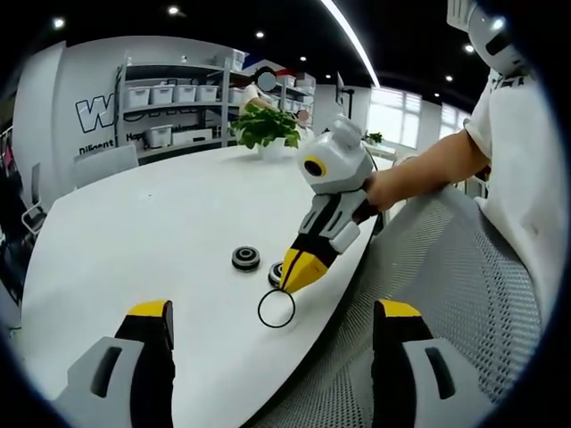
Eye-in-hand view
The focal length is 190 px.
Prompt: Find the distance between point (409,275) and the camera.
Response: Approximately 19.4 cm.

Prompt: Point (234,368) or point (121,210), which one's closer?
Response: Point (234,368), I think.

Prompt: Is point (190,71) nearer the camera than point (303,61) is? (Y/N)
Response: Y

